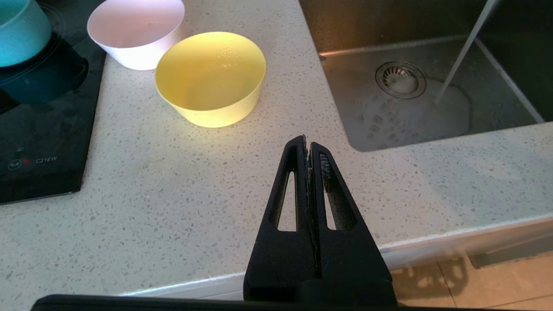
Query: Would the NumPy slice img[:, img.shape[1] // 2:] include the drain?
Result: yes
Query: The drain sits toward which compass direction, east or west, if this photo was taken with the camera level and looking north?
Result: east
